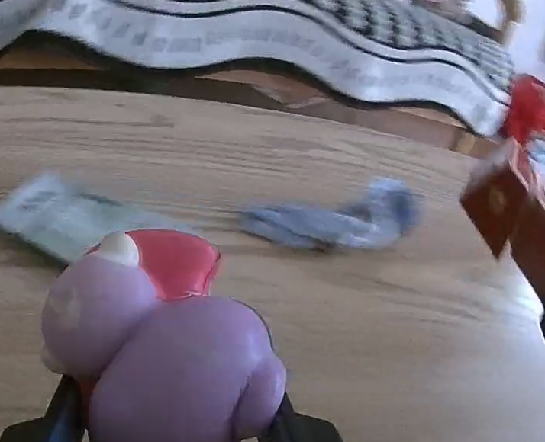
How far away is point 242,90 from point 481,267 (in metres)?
0.651

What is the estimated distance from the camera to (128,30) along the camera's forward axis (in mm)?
730

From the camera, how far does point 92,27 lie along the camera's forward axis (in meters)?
0.703

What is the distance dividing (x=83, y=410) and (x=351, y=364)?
0.172 m

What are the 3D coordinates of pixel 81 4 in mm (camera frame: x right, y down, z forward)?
(-294, -369, 673)

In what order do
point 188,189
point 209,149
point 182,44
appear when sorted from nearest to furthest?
point 188,189
point 209,149
point 182,44

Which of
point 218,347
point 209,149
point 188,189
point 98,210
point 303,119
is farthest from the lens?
point 303,119

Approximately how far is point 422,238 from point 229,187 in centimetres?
15.4

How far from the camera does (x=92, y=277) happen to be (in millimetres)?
99

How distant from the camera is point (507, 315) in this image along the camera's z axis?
0.322m

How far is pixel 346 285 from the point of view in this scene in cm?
28.6

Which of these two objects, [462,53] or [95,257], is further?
[462,53]

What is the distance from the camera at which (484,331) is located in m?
0.299

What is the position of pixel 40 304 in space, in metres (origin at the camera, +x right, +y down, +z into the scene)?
(-0.112, 0.040, 0.206)

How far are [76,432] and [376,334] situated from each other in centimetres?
20.2

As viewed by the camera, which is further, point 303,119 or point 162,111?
point 303,119

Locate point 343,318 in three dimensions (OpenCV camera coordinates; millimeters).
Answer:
(42, 55, 265)

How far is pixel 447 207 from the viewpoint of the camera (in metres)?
0.405

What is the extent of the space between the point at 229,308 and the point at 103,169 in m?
0.228

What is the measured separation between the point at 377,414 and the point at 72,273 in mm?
181

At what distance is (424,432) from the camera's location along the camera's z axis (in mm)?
223

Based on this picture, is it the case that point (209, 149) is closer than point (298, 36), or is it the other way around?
point (209, 149)

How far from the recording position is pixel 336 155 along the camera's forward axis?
0.407 meters
